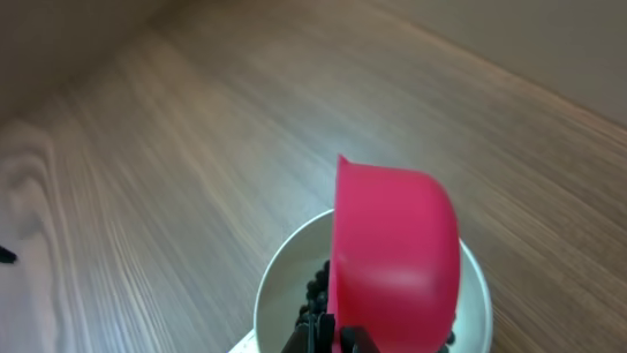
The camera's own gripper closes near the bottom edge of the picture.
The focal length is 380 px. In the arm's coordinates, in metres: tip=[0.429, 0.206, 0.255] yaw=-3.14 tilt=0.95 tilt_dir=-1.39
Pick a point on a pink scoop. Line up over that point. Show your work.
Pink scoop: at (394, 282)
Where the gripper would land: (331, 344)
Gap right in the picture ≈ 0.014 m
Gap up in the picture ≈ 0.024 m
Picture right, in the arm's axes = (cos(yaw), sin(yaw)) = (cos(-3.14), sin(-3.14)) = (-1.000, -0.002)
Picture up, in the arm's axes = (-sin(yaw), cos(yaw)) = (0.002, -1.000)
Move = gap right × picture right + gap up × picture up = 0.014 × (-1.000, -0.002) + 0.024 × (0.002, -1.000) = (-0.014, -0.024) m
Target = tip + move = (0.429, 0.206) + (-0.014, -0.024) = (0.415, 0.182) m
Distance to move = √((-0.014)² + (-0.024)²) = 0.028 m
Already lined up (within 0.02 m)? 0.028 ≥ 0.02, so no
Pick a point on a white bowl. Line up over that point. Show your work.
White bowl: at (304, 252)
Where the gripper would land: (331, 344)
Gap right in the picture ≈ -0.071 m
Gap up in the picture ≈ 0.105 m
Picture right, in the arm's axes = (cos(yaw), sin(yaw)) = (cos(-3.14), sin(-3.14)) = (-1.000, -0.002)
Picture up, in the arm's axes = (-sin(yaw), cos(yaw)) = (0.002, -1.000)
Move = gap right × picture right + gap up × picture up = -0.071 × (-1.000, -0.002) + 0.105 × (0.002, -1.000) = (0.071, -0.105) m
Target = tip + move = (0.429, 0.206) + (0.071, -0.105) = (0.500, 0.101) m
Distance to move = √(0.071² + (-0.105)²) = 0.127 m
Already lined up (within 0.02 m)? 0.127 ≥ 0.02, so no
